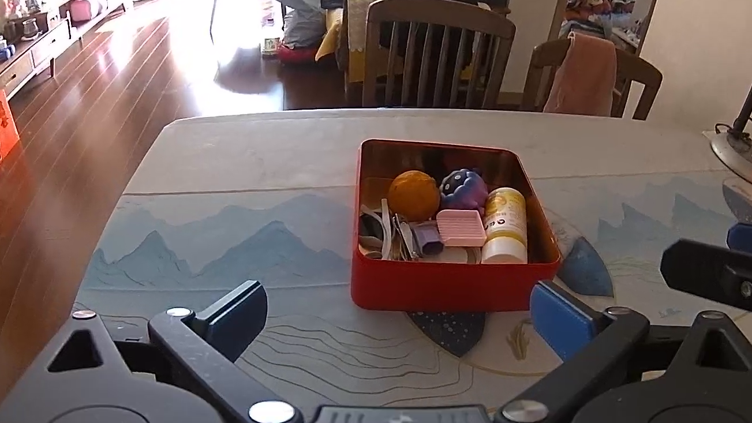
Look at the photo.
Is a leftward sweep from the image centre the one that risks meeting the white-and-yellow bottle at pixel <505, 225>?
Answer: no
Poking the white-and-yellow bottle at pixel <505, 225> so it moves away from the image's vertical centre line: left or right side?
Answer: left
